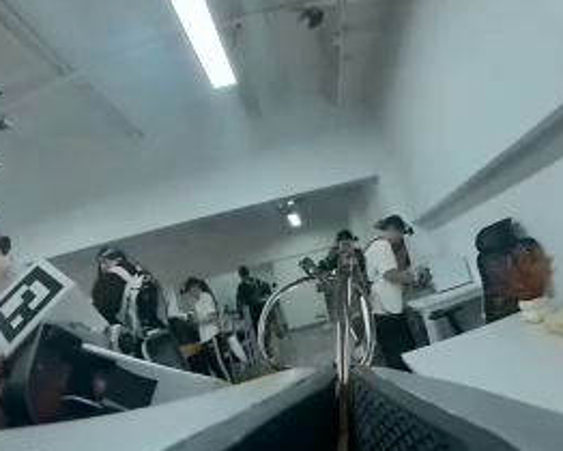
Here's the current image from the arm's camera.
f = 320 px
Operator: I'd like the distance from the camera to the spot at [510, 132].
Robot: 4.2 ft
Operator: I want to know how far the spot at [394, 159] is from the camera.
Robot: 10.7 ft
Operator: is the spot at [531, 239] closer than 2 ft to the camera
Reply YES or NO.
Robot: NO
